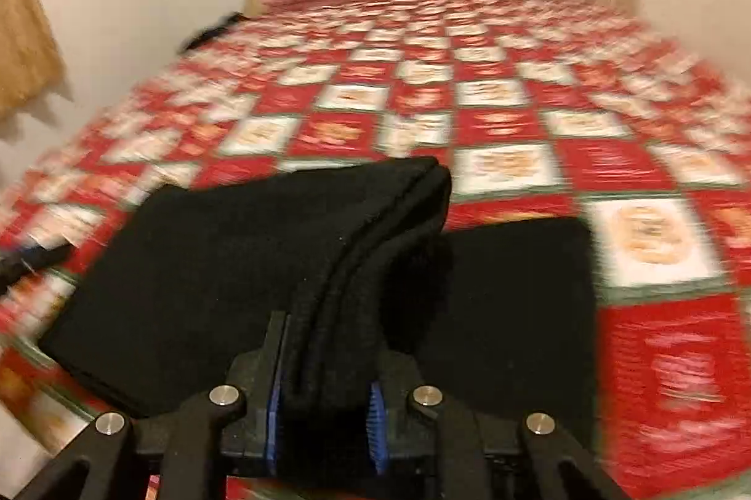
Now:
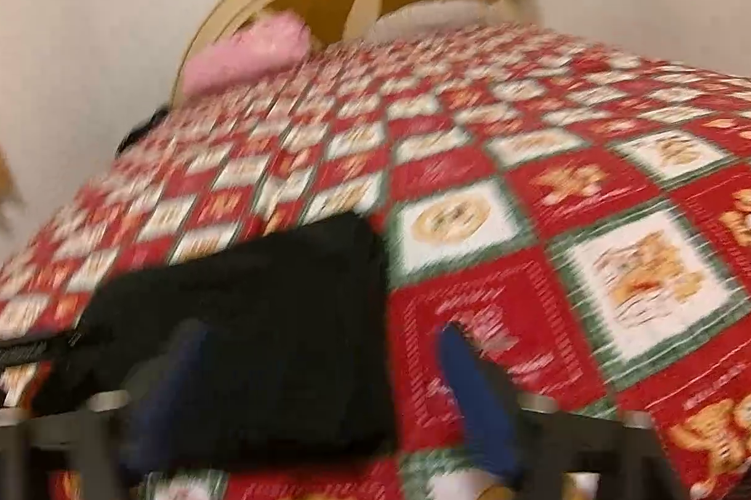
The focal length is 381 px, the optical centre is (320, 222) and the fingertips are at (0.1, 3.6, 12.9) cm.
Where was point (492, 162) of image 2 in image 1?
[665, 173]
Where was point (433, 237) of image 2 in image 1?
[636, 251]
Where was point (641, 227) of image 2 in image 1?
out of view
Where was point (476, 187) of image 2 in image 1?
[663, 201]
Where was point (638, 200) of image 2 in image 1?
out of view
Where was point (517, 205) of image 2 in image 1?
[709, 237]
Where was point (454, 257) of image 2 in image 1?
[666, 283]
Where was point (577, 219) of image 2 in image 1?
out of view
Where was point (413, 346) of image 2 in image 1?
[629, 381]
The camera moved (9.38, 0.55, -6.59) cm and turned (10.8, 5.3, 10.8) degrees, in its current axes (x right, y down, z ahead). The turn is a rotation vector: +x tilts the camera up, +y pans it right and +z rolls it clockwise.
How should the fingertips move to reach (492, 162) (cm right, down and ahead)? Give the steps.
Match in image 1: (665, 173)
Lens distortion: too large to triangulate
Estimated depth ≈ 29.4 cm
Right of the camera ≈ 14.5 cm
Down from the camera ≈ -5.0 cm
Offset = (right, down, depth) - fingertips = (14.5, -5.0, 29.4) - (0.1, 3.6, 12.9) = (14.4, -8.6, 16.5) cm
Between the fingers? no
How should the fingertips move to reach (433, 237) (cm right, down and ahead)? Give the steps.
Match in image 1: (636, 251)
Lens distortion: too large to triangulate
Estimated depth ≈ 23.6 cm
Right of the camera ≈ 7.2 cm
Down from the camera ≈ 1.0 cm
Offset = (right, down, depth) - fingertips = (7.2, 1.0, 23.6) - (0.1, 3.6, 12.9) = (7.1, -2.6, 10.7) cm
Between the fingers? no
